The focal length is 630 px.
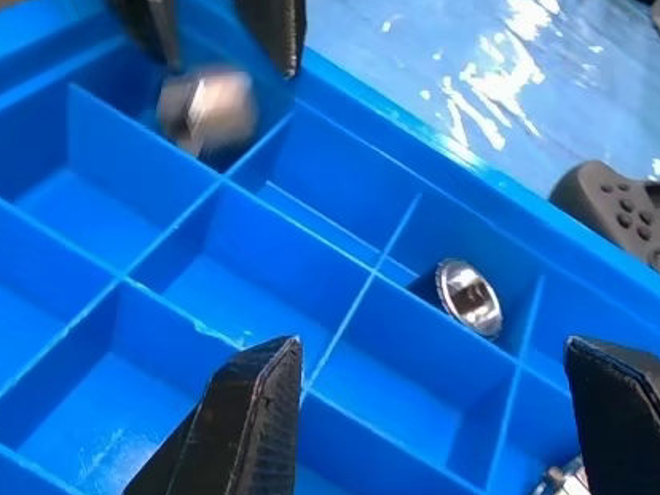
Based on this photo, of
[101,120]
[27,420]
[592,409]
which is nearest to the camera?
[592,409]

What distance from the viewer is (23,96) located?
0.169 meters

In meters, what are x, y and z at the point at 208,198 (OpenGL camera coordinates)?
(-0.034, 0.014, -0.181)

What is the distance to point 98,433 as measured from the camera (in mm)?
154

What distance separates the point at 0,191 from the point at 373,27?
0.242 m

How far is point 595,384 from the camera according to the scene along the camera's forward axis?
0.285ft

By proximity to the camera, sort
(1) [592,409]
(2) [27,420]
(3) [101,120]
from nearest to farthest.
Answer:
(1) [592,409]
(2) [27,420]
(3) [101,120]

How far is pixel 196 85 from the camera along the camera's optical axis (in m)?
0.195

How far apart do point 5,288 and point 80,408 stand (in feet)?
0.133

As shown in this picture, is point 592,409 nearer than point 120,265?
Yes

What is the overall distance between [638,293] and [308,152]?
11.6 centimetres

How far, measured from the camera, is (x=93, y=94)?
0.643 ft

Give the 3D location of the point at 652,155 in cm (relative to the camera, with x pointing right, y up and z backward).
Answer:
(21.4, 6.1, -40.6)

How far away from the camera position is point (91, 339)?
15.4 centimetres

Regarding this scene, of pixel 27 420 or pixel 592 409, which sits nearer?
pixel 592 409

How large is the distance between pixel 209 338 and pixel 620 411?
99mm

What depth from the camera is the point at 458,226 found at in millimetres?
207

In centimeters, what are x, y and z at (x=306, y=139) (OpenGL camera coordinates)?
(-0.7, 3.5, -21.0)

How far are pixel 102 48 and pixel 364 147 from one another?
83 mm

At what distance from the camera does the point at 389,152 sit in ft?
0.660

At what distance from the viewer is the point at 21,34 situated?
0.543 ft

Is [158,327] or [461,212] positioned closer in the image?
[158,327]

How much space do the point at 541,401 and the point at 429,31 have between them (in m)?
0.276
